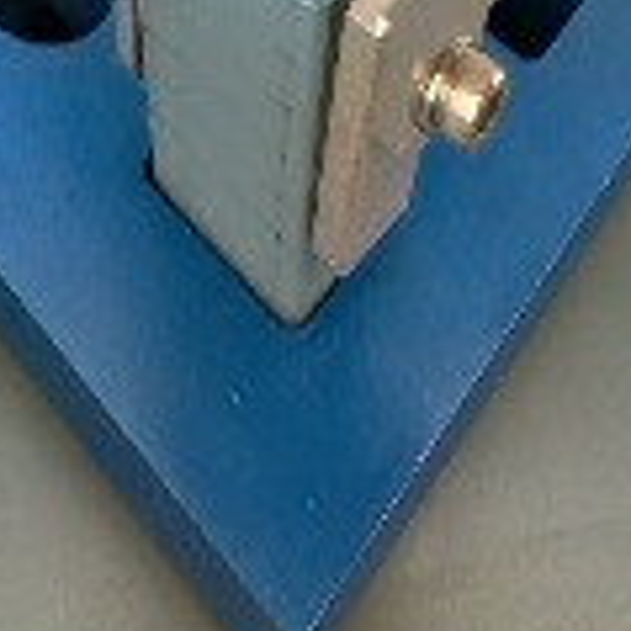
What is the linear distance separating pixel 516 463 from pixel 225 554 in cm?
8.9

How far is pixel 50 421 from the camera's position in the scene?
20.1cm

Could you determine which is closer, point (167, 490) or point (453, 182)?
point (167, 490)

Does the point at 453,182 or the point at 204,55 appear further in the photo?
the point at 453,182

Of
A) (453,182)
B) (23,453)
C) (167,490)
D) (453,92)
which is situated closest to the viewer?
(453,92)

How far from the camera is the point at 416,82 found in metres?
0.115

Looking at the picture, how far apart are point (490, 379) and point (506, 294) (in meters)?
0.014

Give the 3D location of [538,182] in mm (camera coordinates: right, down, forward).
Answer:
(44, -20, 173)

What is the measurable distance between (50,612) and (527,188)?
12.5cm

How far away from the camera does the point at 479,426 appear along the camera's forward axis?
20.8 centimetres

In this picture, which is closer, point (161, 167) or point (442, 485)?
point (161, 167)

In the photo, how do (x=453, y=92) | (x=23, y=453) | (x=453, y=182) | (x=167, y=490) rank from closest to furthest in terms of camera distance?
(x=453, y=92) → (x=167, y=490) → (x=453, y=182) → (x=23, y=453)

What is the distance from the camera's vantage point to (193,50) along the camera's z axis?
0.133 meters

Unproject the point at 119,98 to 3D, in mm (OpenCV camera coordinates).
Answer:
(-42, -35, 175)

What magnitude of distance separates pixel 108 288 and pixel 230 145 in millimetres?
38

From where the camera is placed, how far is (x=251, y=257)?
0.151 m

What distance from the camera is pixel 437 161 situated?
173mm

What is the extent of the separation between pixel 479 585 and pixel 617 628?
0.030 metres

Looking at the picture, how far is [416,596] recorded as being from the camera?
7.58 inches

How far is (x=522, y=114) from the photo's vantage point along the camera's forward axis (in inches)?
7.04

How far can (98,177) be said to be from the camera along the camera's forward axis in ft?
0.550

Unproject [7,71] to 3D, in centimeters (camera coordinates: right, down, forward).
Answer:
(-6.8, -4.1, 17.6)

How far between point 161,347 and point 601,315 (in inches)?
4.75
